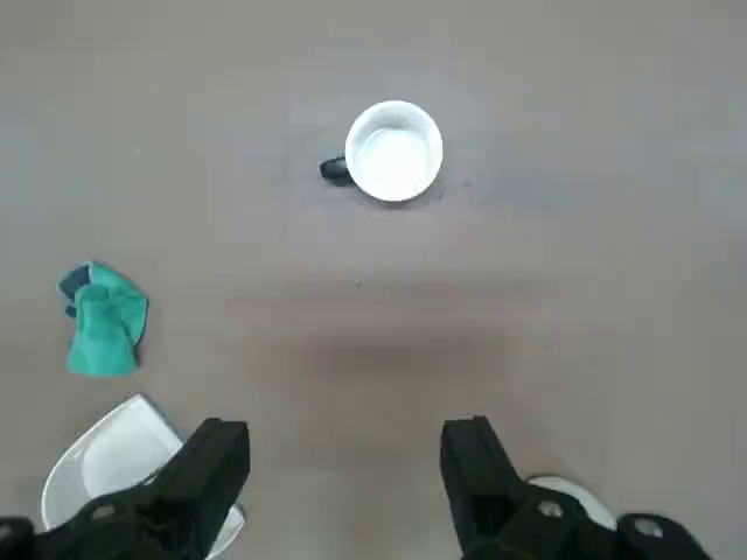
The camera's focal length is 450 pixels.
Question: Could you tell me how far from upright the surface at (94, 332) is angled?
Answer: ~84°

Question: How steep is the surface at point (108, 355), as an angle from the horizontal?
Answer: ~25°

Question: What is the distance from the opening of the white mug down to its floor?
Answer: ~6.9 cm

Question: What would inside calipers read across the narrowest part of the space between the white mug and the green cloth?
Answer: ~26.3 cm

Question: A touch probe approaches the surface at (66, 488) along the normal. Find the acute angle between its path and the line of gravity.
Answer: ~51°

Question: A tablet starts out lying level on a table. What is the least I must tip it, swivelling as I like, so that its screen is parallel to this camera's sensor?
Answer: ~10°

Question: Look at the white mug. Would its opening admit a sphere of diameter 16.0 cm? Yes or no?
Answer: No

